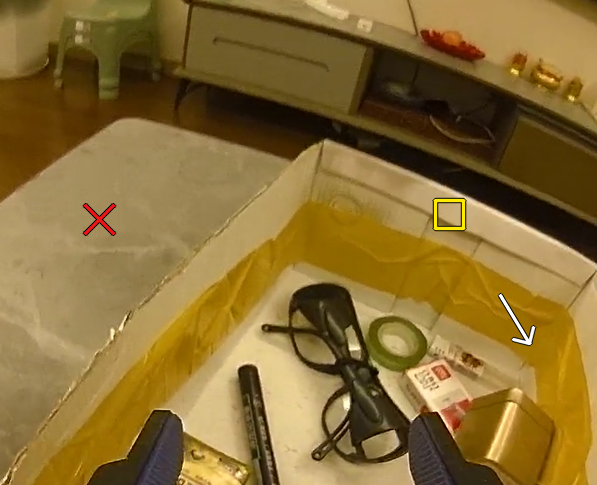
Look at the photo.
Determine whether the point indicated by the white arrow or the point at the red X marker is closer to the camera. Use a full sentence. In this photo, of the point indicated by the white arrow and the point at the red X marker, the one closer to the camera is the point indicated by the white arrow.
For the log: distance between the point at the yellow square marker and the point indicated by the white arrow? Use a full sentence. As the crow flies, the point at the yellow square marker to the point indicated by the white arrow is 12.7cm.
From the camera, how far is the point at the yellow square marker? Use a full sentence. The z-distance from the camera to the point at the yellow square marker is 31.4cm.
